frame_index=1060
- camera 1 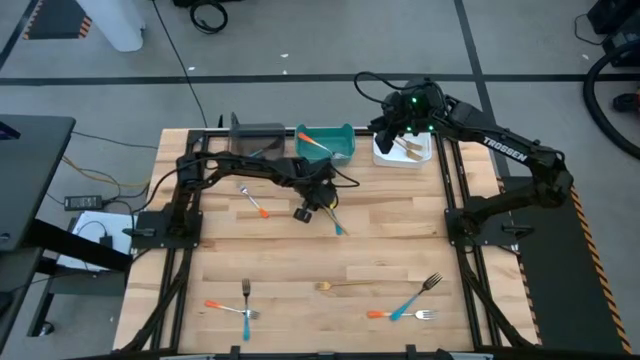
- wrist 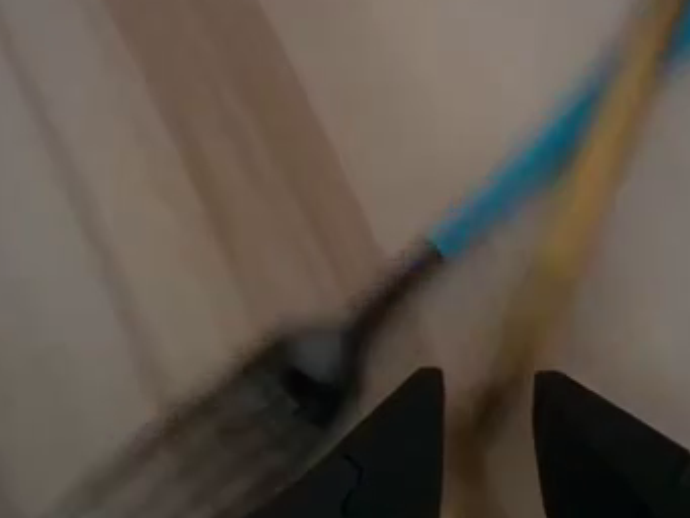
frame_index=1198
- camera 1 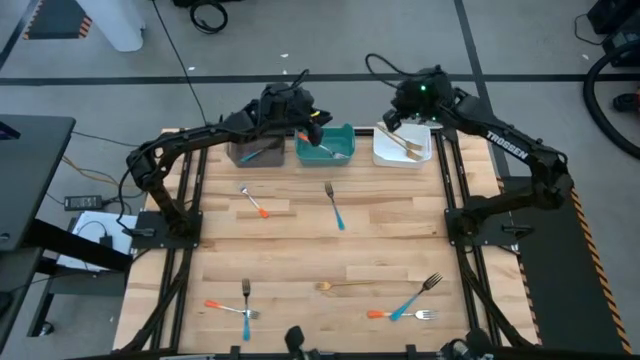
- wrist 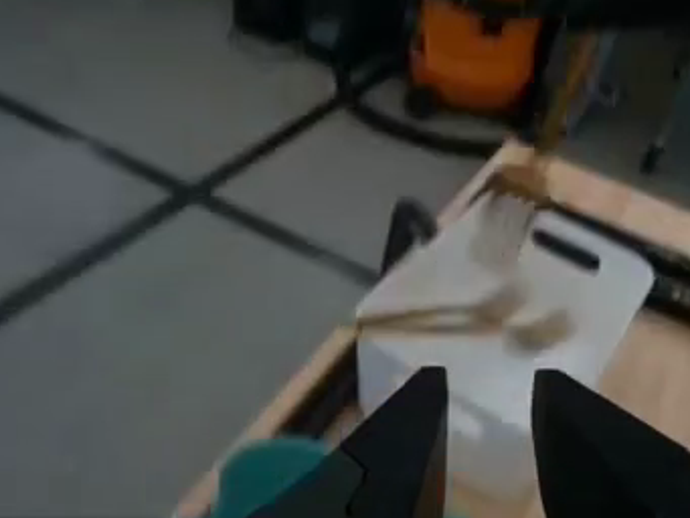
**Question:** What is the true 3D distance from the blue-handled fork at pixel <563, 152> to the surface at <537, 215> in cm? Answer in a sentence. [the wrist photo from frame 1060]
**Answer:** It comes to 1.2 cm.

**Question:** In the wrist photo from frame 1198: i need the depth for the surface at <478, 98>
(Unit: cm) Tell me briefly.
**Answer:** 251.0 cm or so.

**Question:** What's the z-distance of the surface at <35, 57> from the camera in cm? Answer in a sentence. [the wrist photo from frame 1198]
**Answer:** The depth is 263.0 cm.

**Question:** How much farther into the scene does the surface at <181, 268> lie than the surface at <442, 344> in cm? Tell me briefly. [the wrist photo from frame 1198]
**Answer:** Close to 140.7 cm.

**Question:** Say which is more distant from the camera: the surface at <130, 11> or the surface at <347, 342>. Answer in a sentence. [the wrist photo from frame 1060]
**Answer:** The surface at <130, 11> is further away.

